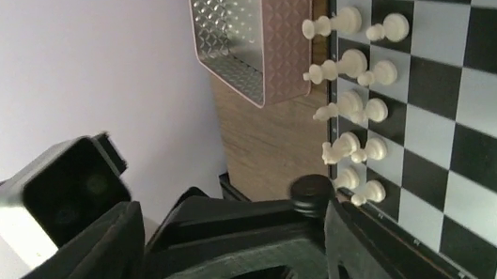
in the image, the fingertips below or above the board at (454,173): below
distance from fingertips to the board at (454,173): 172 millimetres
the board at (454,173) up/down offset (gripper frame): down 60 millimetres
